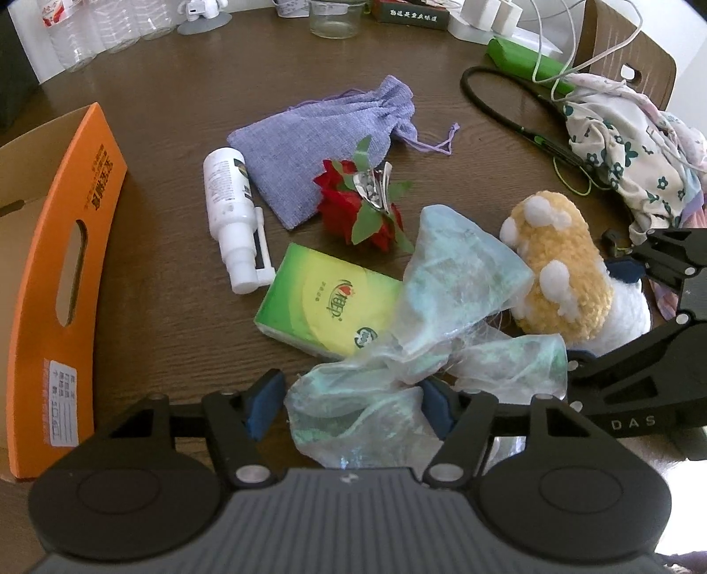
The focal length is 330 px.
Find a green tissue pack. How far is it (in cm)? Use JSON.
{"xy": [327, 304], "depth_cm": 16.4}
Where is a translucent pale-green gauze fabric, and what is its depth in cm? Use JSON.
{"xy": [459, 274], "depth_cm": 15.0}
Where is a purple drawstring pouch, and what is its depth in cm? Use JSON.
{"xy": [318, 146], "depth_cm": 19.8}
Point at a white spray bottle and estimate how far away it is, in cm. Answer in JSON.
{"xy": [230, 207], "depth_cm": 17.2}
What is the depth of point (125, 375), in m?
0.157
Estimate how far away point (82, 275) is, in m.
0.148
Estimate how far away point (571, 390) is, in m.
0.126
